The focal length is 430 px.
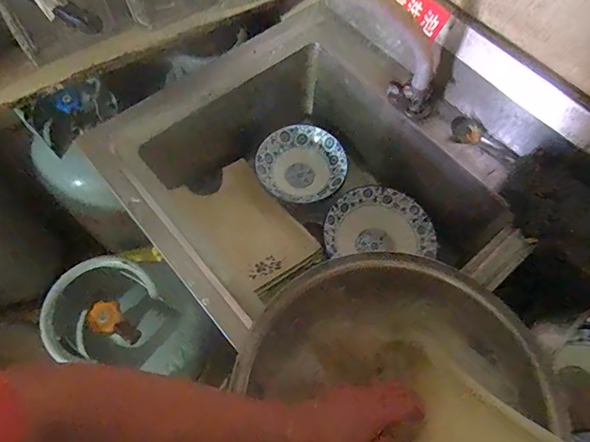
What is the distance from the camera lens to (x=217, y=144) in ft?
2.874

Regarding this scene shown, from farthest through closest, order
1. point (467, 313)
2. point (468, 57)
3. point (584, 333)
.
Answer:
point (468, 57) → point (584, 333) → point (467, 313)

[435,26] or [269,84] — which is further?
[269,84]

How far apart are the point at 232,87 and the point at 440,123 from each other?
0.387 m

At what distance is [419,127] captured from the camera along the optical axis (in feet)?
2.569

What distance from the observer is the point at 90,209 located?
1115 millimetres

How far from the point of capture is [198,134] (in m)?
0.809

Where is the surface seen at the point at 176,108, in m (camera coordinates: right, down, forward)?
(-0.212, -0.201, 0.762)

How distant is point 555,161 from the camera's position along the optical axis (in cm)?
68.3

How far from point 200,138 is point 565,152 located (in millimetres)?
628

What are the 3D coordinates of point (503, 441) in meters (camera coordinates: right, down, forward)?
(0.205, 0.217, 0.418)

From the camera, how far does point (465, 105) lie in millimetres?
739

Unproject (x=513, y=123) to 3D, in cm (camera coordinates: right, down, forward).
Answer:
(37.2, -16.7, 72.7)

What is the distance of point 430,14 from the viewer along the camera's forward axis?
71.8 centimetres

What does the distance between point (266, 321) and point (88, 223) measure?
82.1 cm

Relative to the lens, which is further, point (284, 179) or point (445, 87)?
point (284, 179)

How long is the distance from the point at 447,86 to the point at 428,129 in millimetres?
80

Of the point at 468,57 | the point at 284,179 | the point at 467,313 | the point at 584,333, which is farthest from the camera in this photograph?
the point at 284,179

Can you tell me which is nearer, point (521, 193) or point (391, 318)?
point (391, 318)

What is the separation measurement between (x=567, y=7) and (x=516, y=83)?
12.9cm

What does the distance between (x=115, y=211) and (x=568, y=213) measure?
102.4 centimetres

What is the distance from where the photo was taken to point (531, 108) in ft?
2.267

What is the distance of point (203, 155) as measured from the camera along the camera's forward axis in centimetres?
83.8
